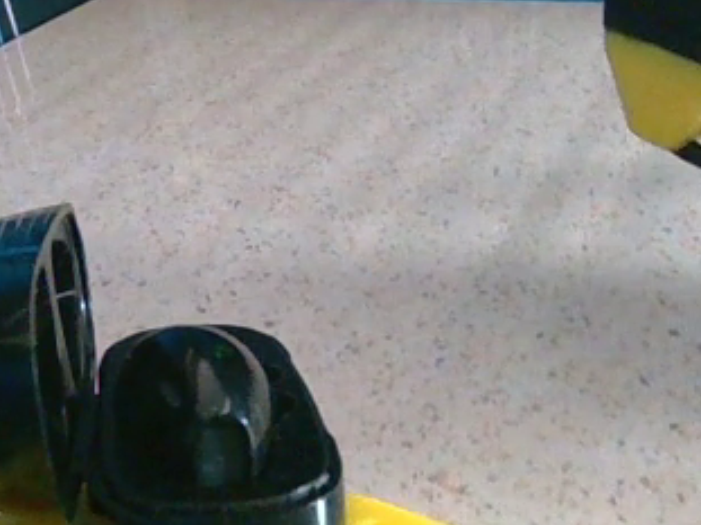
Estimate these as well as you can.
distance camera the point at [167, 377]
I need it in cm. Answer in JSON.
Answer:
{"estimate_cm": 6.6}
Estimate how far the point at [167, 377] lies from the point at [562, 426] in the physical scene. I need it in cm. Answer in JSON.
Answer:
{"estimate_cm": 24.2}
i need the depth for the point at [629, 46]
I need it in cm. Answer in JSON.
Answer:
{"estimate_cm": 24.2}
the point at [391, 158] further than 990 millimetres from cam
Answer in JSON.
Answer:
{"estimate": false}
